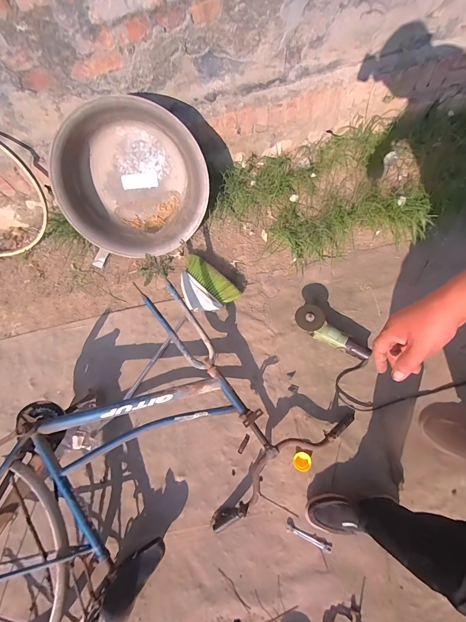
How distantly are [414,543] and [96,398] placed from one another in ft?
3.132

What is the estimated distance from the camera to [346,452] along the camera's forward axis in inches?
39.46

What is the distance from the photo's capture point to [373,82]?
1.283m

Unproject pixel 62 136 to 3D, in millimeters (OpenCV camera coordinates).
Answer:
(-621, -633, 1138)

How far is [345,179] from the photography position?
4.695 ft

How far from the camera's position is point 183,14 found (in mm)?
1017

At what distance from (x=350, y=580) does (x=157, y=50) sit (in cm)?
175.4

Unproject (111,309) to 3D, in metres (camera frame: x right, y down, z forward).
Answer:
(-0.501, -0.005, 1.282)

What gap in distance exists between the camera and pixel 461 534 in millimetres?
539

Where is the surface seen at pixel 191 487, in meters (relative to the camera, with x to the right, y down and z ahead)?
(-0.136, 0.577, 1.010)

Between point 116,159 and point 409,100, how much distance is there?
4.165 ft

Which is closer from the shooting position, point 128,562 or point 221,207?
point 128,562

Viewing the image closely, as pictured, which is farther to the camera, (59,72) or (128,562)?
(59,72)

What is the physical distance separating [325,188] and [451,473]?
46.38 inches

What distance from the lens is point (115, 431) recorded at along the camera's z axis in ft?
3.628

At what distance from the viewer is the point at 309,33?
1133 mm

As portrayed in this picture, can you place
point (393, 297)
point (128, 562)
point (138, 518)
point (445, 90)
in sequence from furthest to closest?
point (445, 90) > point (393, 297) > point (138, 518) > point (128, 562)

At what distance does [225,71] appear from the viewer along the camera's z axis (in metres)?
1.202

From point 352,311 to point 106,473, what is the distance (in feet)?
3.419

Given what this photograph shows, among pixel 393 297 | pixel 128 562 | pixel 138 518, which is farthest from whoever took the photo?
pixel 393 297

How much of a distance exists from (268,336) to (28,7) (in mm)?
1246

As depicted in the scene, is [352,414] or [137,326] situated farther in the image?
[137,326]

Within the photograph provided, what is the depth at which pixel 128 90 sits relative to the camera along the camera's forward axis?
114.9 cm
